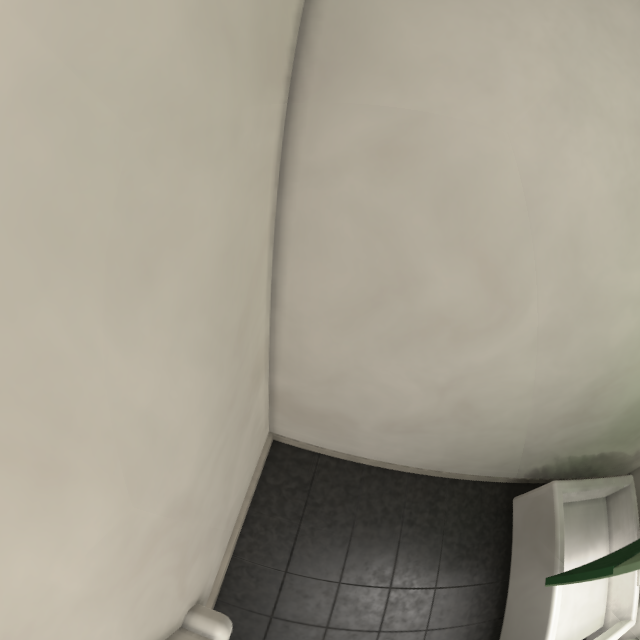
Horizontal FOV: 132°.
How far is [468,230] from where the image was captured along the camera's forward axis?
0.524 meters

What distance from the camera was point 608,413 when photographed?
0.783 metres

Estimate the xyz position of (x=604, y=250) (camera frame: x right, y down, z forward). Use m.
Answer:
(0.716, -0.175, 0.416)

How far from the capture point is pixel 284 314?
83.5 cm

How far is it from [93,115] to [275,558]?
1.723 metres

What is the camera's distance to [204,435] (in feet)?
1.740

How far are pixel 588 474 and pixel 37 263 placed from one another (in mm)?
3143

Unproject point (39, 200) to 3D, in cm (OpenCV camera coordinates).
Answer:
(-18.5, -7.9, 10.2)

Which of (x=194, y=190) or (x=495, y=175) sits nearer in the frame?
(x=194, y=190)

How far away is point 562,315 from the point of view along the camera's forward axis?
1.891 feet

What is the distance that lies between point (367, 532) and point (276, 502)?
555 mm

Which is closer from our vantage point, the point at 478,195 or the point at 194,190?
the point at 194,190

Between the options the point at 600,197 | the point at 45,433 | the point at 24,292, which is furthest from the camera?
the point at 600,197

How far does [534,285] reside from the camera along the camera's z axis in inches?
21.80

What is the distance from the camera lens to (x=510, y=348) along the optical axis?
0.706 m

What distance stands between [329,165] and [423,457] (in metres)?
1.492

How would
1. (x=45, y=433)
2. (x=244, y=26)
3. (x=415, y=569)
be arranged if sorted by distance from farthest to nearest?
(x=415, y=569), (x=244, y=26), (x=45, y=433)

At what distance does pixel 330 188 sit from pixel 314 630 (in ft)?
6.293

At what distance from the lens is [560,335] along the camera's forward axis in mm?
619

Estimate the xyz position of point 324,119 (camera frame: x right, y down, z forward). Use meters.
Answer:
(0.009, -0.392, 0.443)

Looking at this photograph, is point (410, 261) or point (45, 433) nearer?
point (45, 433)

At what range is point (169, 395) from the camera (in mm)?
358

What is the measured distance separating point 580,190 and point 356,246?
1.839 ft
